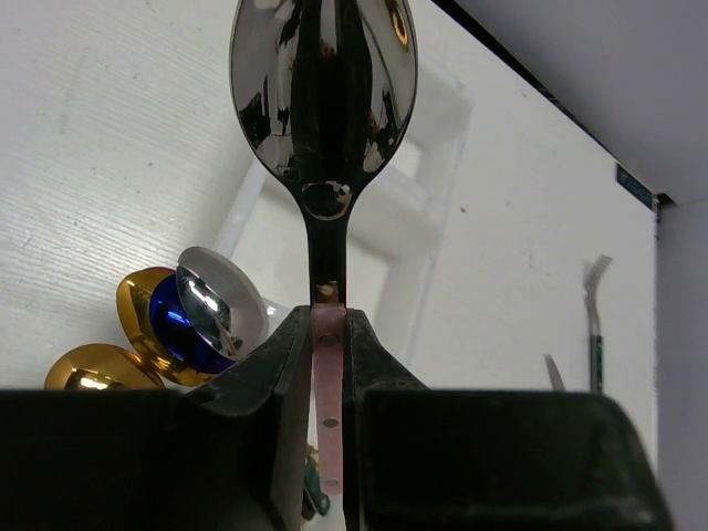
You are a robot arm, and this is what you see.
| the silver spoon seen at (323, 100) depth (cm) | 11 |
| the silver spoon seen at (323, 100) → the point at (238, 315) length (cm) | 13 |
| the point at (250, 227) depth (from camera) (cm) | 32 |
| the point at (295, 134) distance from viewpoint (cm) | 11 |
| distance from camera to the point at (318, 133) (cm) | 11 |
